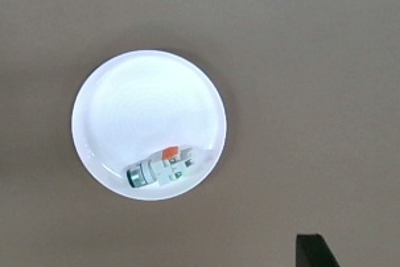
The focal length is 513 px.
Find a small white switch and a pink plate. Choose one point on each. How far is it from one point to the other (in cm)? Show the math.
Small white switch: at (161, 165), depth ~ 59.9 cm
Pink plate: at (148, 110), depth ~ 61.5 cm
Offset across the image ~ 6.5 cm
Depth offset = 61.5 - 59.9 = 1.6 cm
Straight-line distance = sqrt(offset across the image**2 + depth offset**2) = sqrt(6.5**2 + 1.6**2) = 6.7 cm
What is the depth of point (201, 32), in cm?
60.9
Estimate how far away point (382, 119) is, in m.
0.62
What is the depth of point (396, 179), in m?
0.62
